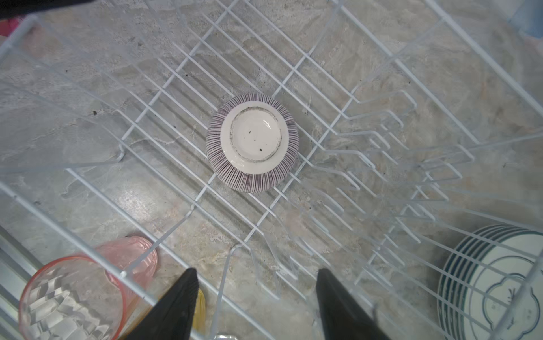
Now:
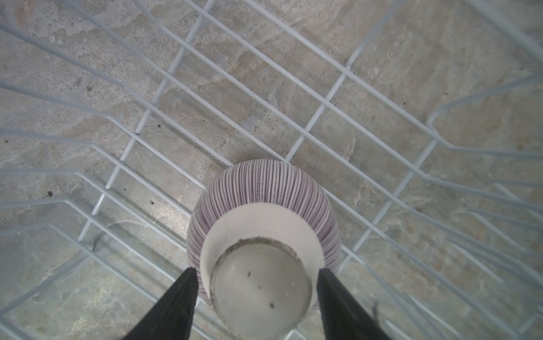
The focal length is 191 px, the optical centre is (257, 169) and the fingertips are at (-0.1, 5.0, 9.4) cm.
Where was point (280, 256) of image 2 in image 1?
[266, 121]
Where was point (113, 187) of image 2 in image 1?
[147, 113]
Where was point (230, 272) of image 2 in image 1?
[241, 126]
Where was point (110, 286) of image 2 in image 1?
[131, 188]
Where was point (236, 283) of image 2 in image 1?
[243, 134]
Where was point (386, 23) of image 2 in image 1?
[329, 37]
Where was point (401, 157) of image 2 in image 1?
[338, 109]
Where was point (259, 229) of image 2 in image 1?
[256, 105]
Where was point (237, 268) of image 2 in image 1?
[244, 126]
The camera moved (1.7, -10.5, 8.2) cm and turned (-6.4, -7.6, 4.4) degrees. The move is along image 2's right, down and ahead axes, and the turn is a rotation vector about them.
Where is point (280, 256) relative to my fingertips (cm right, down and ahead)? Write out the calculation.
Match in image 1: (266, 121)
Lens distortion: small
Without the rotation = (266, 121) rotated by (6.4, 7.6, -4.4) degrees = (288, 95)
Disparity in y = 95 - 256 = -161 px
Pixels from centre = 95 - 169 = -74 px
Depth = (focal length * move down - pixels from centre * move ahead) / disparity = (191 * (-10.5) - (-74) * 8.2) / (-161) = (-2005.5 - (-606.8)) / (-161) = -1398.7 / (-161) = 8.7 cm
Right of the camera: about 1.1 cm
Down from the camera: about 3.7 cm
From the fingertips = (right, down, depth) - fingertips = (1.1, 3.7, 8.7) - (-0.1, 5.0, 9.4) = (1.2, -1.3, -0.7) cm
Between the fingers? maybe
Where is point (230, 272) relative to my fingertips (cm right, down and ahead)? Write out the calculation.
Match in image 1: (241, 126)
Lens distortion: small
Without the rotation = (241, 126) rotated by (6.4, 7.6, -4.4) degrees = (262, 104)
Disparity in y = 104 - 272 = -168 px
Pixels from centre = 104 - 169 = -65 px
Depth = (focal length * move down - pixels from centre * move ahead) / disparity = (191 * (-10.5) - (-65) * 8.2) / (-168) = (-2005.5 - (-533)) / (-168) = -1472.5 / (-168) = 8.8 cm
Right of the camera: about -1.2 cm
Down from the camera: about 4.4 cm
From the fingertips = (right, down, depth) - fingertips = (-1.2, 4.4, 8.8) - (-0.1, 5.0, 9.4) = (-1.1, -0.6, -0.6) cm
Between the fingers? yes
